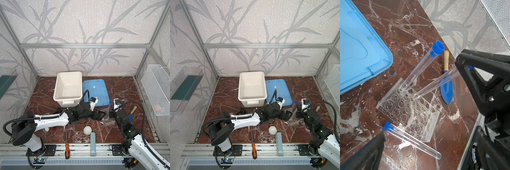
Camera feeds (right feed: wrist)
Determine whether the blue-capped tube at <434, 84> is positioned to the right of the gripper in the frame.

Yes.

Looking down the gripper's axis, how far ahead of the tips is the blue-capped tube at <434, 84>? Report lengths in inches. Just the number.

4

